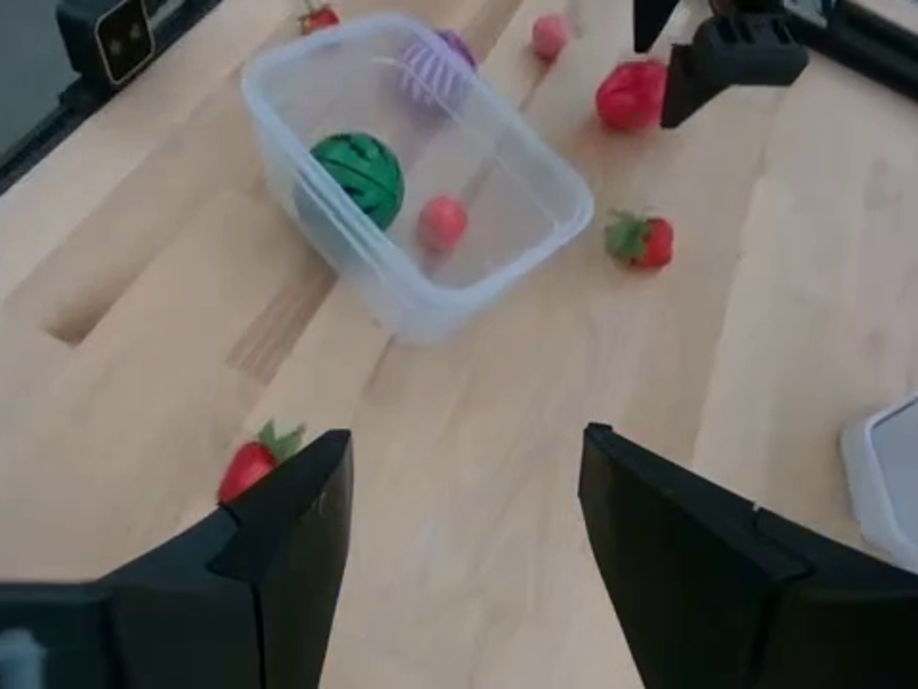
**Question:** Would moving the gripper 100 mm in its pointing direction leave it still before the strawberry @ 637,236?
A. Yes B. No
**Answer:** A

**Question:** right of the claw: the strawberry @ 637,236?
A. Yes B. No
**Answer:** A

